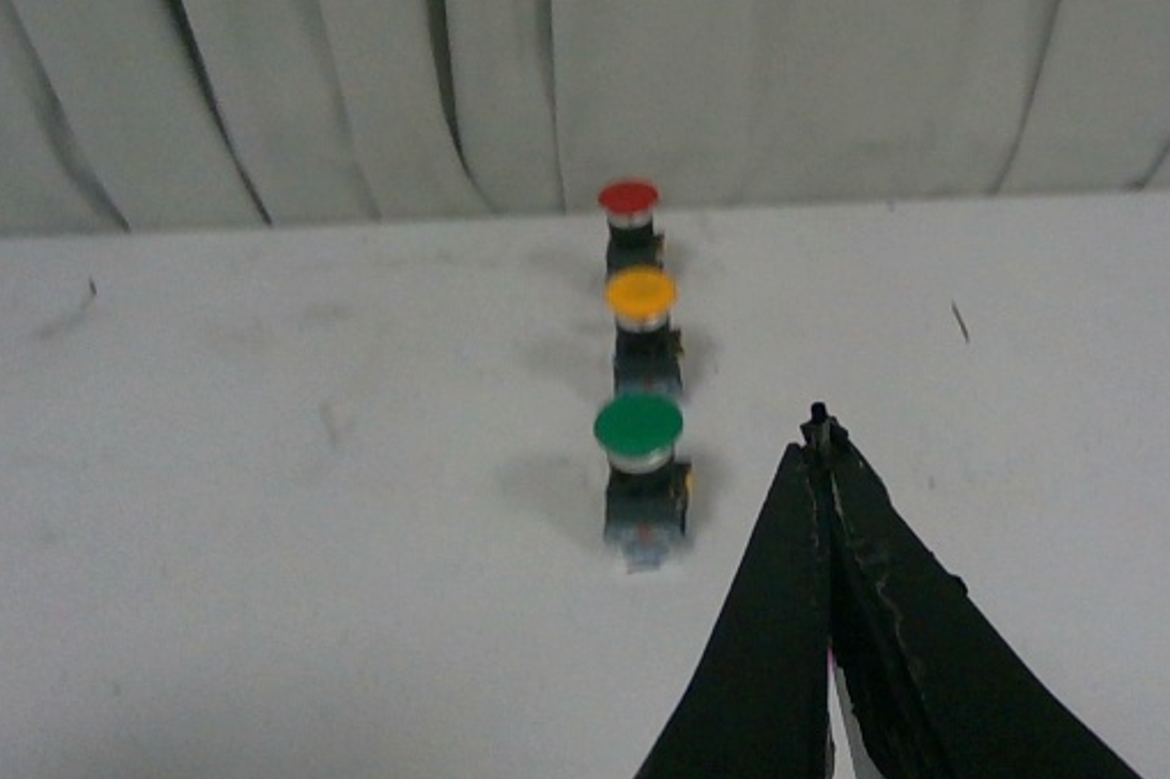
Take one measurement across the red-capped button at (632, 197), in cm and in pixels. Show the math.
True size ≈ 3.6 cm
Endpoints: (598, 197), (656, 197)
Size in the image = 656 − 598 = 58 px
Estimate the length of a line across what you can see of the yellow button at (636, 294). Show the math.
True size ≈ 3.5 cm
Endpoints: (607, 294), (674, 294)
Size in the image = 674 − 607 = 67 px
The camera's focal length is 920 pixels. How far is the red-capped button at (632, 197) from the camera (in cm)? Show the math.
Depth = focal length × true size / size in the image = 920 × 3.6 / 58 = 57.1 cm
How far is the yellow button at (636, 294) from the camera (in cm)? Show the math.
Depth = focal length × true size / size in the image = 920 × 3.5 / 67 = 48.1 cm
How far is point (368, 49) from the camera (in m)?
0.603
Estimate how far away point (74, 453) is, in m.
0.494
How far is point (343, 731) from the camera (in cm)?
35.2
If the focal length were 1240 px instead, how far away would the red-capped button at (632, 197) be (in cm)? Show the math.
Depth = focal length × true size / size in the image = 1240 × 3.6 / 58 = 77.0 cm
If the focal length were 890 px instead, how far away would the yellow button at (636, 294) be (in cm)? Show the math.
Depth = focal length × true size / size in the image = 890 × 3.5 / 67 = 46.5 cm
